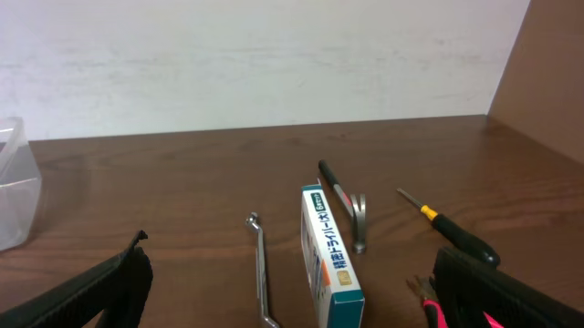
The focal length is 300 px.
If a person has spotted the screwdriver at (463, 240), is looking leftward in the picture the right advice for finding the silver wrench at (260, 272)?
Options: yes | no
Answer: yes
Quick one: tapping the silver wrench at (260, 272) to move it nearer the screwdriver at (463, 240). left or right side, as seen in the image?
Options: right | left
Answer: left
